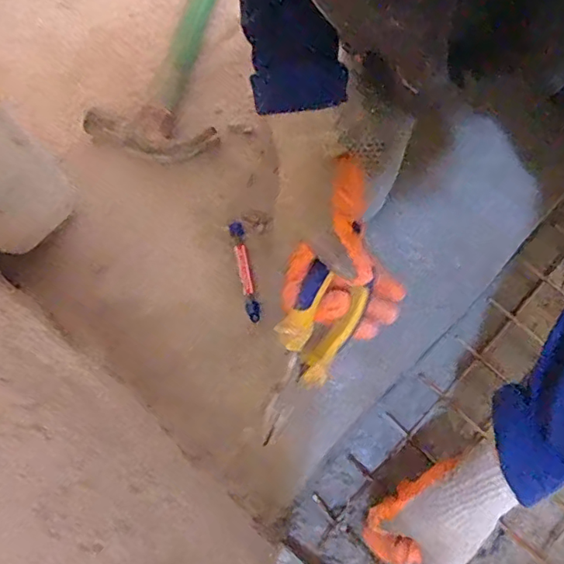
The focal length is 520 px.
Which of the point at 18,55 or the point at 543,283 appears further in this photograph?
the point at 18,55

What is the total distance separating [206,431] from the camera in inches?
19.63

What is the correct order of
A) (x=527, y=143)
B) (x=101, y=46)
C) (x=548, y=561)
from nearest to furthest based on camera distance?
(x=548, y=561) → (x=527, y=143) → (x=101, y=46)

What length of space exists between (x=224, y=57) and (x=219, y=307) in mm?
269

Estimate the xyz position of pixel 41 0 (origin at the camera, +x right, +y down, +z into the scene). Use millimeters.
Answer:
(-268, -316, 631)

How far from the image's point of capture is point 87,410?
0.39 metres

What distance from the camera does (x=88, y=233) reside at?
0.55 m

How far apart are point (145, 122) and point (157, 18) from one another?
0.452 ft

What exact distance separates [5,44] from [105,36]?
11.0cm

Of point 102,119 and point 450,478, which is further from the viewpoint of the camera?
point 102,119

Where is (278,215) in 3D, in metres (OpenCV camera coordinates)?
(-0.002, -0.067, 0.535)

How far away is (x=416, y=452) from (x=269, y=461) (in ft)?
0.47

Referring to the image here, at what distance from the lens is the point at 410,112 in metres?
0.50

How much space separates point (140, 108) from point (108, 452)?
0.36 metres

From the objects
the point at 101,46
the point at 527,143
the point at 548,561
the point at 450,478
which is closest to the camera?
the point at 450,478

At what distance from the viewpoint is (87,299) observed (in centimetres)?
52.1

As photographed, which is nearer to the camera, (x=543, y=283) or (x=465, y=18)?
(x=465, y=18)

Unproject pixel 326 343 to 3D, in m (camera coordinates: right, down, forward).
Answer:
(0.035, 0.047, 0.393)

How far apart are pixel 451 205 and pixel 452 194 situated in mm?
12

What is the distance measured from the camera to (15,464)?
24.9 cm

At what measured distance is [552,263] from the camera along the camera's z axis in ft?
1.75

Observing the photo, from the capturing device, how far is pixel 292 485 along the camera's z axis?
0.48 meters

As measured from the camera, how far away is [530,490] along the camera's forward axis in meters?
0.33
